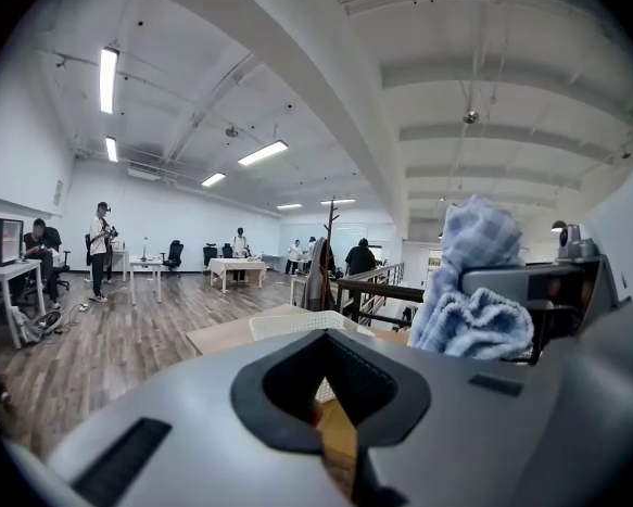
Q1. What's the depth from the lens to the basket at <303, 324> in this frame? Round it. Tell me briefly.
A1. Its depth is about 62 cm.

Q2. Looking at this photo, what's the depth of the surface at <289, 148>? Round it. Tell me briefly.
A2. 353 cm.

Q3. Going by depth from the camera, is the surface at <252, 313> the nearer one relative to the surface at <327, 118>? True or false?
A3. False

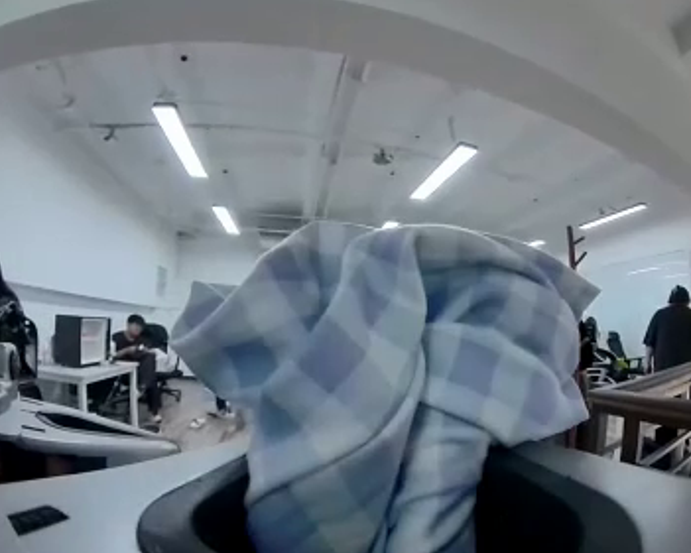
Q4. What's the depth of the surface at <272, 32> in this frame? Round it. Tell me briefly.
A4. Its depth is about 80 cm.

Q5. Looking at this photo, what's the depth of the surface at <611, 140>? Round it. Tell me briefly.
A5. 104 cm.

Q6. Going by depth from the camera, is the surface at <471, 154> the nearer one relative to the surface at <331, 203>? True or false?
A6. True

